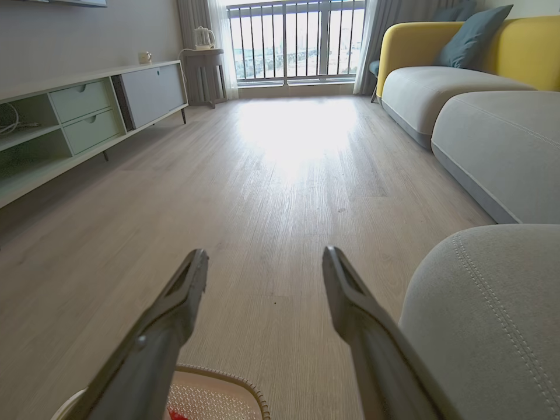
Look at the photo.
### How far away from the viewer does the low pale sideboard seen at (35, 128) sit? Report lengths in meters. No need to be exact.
Close to 1.18 meters.

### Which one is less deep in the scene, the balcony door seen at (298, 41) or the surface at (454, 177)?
The surface at (454, 177) is closer to the camera.

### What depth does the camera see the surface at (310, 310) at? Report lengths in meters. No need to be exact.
Depth: 0.74 meters.

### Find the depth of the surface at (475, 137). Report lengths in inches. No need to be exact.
The depth is 43 inches.

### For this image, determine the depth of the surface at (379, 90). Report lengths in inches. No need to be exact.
103 inches or so.

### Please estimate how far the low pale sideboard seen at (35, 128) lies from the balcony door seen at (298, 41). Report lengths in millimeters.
Around 2905 millimeters.

